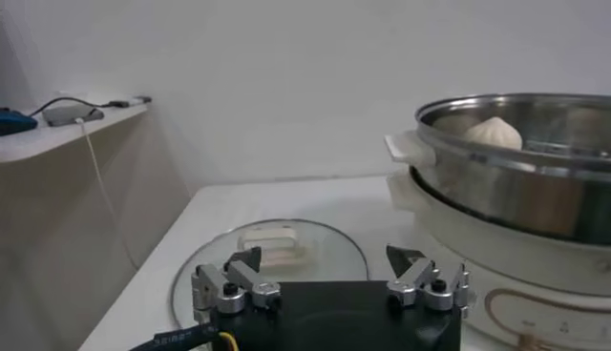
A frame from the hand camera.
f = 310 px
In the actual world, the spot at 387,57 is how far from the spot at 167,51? 47.3 cm
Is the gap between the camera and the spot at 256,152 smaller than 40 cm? no
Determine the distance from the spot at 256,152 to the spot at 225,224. approx 21.8 cm
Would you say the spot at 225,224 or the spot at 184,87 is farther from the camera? The spot at 184,87 is deeper.
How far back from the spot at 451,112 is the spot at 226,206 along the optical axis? It's 21.0 cm farther away.
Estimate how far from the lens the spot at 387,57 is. Depth: 66.4 cm.
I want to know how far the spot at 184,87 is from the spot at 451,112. Estimated: 55.5 cm.
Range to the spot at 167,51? That's 67.4 cm.
